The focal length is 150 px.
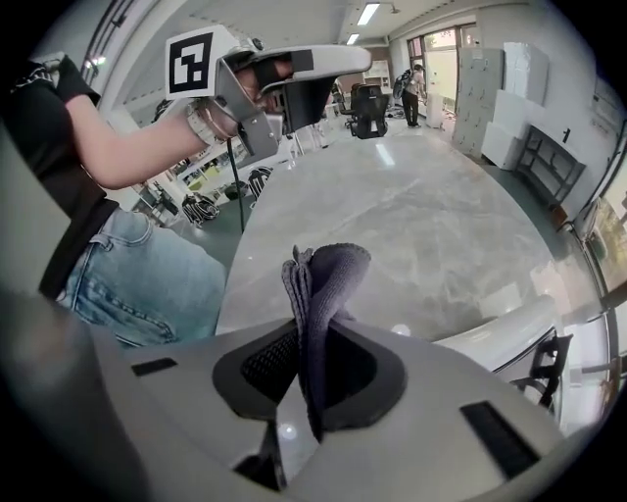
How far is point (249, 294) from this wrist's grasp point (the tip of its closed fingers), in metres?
0.184

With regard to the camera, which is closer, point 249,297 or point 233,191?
point 249,297

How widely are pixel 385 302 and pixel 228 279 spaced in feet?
0.959

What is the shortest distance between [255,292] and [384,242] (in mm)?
238

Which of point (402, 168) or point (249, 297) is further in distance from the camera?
point (402, 168)

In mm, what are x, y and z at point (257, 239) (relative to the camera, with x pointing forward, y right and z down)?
(322, -127, -14)

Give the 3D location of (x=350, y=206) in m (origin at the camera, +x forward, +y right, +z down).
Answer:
(0.297, 0.076, -0.082)

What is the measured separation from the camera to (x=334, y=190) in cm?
33.9

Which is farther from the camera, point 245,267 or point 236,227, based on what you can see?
point 236,227

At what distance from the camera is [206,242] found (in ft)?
5.974

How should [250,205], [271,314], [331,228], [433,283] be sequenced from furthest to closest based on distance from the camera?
[250,205] > [331,228] > [271,314] > [433,283]

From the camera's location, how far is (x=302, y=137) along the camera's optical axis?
7.462 feet

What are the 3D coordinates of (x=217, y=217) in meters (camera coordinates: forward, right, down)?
(2.080, -1.497, -0.451)

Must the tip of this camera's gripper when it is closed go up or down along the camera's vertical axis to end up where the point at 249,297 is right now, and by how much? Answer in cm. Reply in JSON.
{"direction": "down", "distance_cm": 3.9}

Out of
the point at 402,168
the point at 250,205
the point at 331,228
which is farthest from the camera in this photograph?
the point at 250,205

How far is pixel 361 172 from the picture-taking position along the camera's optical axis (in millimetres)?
353

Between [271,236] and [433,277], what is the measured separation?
301mm

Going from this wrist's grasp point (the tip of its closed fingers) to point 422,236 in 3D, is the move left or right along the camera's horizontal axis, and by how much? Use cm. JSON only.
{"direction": "right", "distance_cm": 18.8}

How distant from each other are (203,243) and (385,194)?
2.316m

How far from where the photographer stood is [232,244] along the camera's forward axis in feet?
5.346

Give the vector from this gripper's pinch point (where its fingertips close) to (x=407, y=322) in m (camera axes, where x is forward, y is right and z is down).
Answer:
(0.053, 0.127, 0.044)

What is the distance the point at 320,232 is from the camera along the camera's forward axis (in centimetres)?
28.0

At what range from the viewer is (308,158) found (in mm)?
484

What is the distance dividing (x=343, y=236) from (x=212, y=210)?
2470mm

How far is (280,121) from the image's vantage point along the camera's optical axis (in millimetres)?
129

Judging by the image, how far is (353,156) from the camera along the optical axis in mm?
413

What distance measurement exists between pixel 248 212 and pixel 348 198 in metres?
1.777
